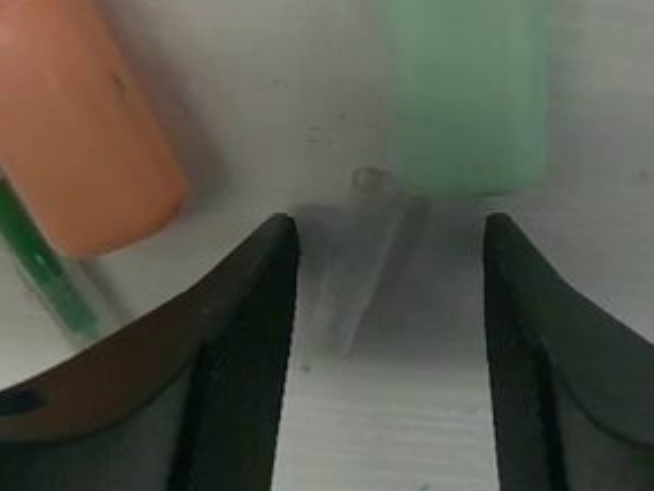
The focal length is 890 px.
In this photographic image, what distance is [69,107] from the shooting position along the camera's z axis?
0.129 m

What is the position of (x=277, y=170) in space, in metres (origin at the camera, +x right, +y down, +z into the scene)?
(-0.008, -0.013, 0.148)

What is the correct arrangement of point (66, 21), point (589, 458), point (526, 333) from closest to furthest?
point (589, 458) < point (526, 333) < point (66, 21)

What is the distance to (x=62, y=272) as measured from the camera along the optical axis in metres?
0.159

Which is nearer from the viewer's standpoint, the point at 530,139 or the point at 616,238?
the point at 530,139

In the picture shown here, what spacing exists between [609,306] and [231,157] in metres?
0.071

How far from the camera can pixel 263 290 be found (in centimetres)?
12.2

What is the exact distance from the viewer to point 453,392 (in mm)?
167

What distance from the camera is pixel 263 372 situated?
12.3 cm

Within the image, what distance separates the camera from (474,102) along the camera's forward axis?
0.402 ft

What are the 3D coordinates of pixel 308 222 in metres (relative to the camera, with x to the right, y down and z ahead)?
(-0.003, -0.004, 0.152)

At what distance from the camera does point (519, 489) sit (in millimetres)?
100

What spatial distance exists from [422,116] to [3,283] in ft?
0.277

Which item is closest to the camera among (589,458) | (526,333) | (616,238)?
(589,458)

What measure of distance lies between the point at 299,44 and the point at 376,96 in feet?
0.048

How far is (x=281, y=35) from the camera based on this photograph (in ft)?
0.447

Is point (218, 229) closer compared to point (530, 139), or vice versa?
point (530, 139)

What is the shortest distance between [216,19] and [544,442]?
0.277ft

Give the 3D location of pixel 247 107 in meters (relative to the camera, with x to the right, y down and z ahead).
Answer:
(-0.013, -0.022, 0.143)

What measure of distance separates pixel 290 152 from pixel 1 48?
0.151 ft

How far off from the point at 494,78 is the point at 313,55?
0.031 metres

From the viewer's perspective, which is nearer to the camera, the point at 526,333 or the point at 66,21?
the point at 526,333

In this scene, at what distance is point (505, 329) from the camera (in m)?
0.111
